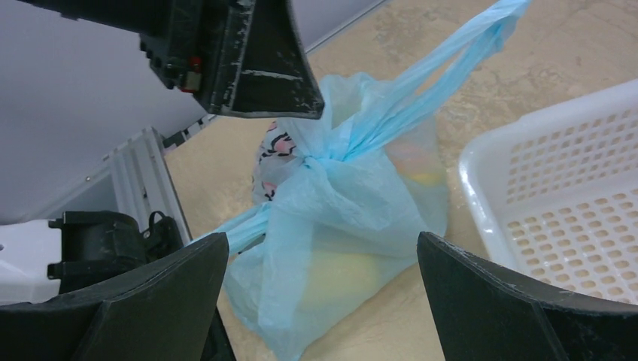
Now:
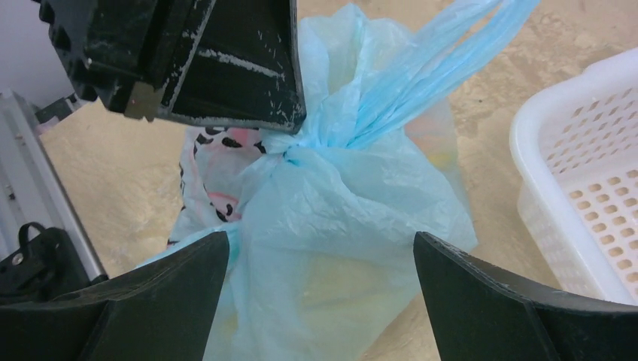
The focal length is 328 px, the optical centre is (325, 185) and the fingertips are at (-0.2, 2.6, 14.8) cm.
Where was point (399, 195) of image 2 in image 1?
[366, 194]
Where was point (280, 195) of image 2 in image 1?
[291, 185]
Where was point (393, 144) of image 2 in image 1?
[369, 159]
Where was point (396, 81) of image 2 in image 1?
[372, 119]
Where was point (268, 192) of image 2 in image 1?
[286, 183]
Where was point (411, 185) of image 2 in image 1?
[373, 188]
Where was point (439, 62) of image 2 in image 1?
[401, 107]
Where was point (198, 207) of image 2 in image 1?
[259, 200]
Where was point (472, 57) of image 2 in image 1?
[426, 104]
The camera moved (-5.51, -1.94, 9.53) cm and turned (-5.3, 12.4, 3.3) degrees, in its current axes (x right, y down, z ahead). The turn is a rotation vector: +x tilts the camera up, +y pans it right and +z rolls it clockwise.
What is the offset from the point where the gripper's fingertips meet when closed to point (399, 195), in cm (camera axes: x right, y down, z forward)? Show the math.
Same point in image 1: (366, 194)
Lens distortion: small
Corrected for the turn = (366, 194) rotated by (5.3, -12.4, -3.3) degrees = (294, 163)
Parallax in x = 294 − 399 = -105 px
Pixels from centre = 294 − 325 = -31 px
Depth = (focal length × move right − pixels from centre × move ahead) ÷ parallax = (328 × (-5.51) − (-31) × 9.53) ÷ (-105) = (-1807.28 − (-295.43)) ÷ (-105) = -1511.85 ÷ (-105) = 14.4 cm
Right of the camera = (x − centre x) × depth ÷ focal length = (399 − 325) × 14.4 ÷ 328 = 3.2 cm
Down from the camera = (y − centre y) × depth ÷ focal length = (195 − 185) × 14.4 ÷ 328 = 0.4 cm
From the fingertips = (right, down, depth) − fingertips = (3.2, 0.4, 14.4) − (-0.2, 2.6, 14.8) = (3.4, -2.2, -0.4) cm
Would the fingertips close on that exact spot? maybe
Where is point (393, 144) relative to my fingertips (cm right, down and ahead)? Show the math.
Same point in image 1: (369, 159)
Lens distortion: small
Corrected for the turn = (369, 159) rotated by (5.3, -12.4, -3.3) degrees = (295, 128)
Parallax in x = 295 − 393 = -98 px
Pixels from centre = 295 − 325 = -30 px
Depth = (focal length × move right − pixels from centre × move ahead) ÷ parallax = (328 × (-5.51) − (-30) × 9.53) ÷ (-98) = (-1807.28 − (-285.9)) ÷ (-98) = -1521.38 ÷ (-98) = 15.5 cm
Right of the camera = (x − centre x) × depth ÷ focal length = (393 − 325) × 15.5 ÷ 328 = 3.2 cm
Down from the camera = (y − centre y) × depth ÷ focal length = (144 − 185) × 15.5 ÷ 328 = -1.9 cm
From the fingertips = (right, down, depth) − fingertips = (3.2, -1.9, 15.5) − (-0.2, 2.6, 14.8) = (3.4, -4.5, 0.7) cm
Would the fingertips close on that exact spot? no
